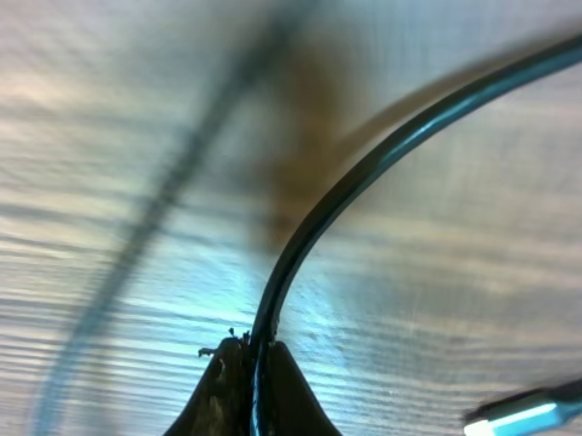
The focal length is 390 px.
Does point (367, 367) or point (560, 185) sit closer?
point (560, 185)

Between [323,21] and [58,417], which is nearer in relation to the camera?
[323,21]

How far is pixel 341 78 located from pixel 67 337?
0.122 meters

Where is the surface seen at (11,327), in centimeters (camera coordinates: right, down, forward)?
(-9.8, 3.8, 13.0)

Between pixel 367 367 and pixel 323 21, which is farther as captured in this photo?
pixel 367 367

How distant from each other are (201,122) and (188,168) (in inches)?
0.53

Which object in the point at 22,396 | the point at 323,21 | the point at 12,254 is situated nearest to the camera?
the point at 323,21

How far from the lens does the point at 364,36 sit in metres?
0.096

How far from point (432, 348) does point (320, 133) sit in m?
0.079

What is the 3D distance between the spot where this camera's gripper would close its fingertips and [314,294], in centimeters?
3.4

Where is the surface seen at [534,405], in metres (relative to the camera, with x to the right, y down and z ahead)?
(0.081, 0.062, 0.136)

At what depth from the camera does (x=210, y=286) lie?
0.122 m

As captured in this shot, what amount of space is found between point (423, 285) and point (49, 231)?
11.6cm

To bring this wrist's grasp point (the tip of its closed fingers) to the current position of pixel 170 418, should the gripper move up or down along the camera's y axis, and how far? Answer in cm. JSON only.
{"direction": "down", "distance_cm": 4.1}

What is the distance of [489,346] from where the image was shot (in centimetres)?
13.0

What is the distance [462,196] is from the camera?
0.365 feet

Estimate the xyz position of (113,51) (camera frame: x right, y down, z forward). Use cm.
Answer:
(-4.6, -4.3, 9.7)

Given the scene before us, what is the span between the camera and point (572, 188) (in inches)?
4.34

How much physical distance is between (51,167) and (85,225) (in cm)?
1.9

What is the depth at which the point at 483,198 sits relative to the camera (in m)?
0.111

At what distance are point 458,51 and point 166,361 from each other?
12.9cm

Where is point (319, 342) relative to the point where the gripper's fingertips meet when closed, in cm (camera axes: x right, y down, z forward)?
(1.6, 0.6, 3.5)

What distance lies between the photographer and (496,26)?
95 mm

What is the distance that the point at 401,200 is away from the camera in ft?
0.366

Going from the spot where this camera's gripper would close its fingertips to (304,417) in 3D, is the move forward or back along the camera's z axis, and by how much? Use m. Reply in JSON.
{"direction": "back", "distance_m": 0.035}

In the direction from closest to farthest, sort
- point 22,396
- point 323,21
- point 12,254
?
1. point 323,21
2. point 12,254
3. point 22,396

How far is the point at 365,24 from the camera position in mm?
95
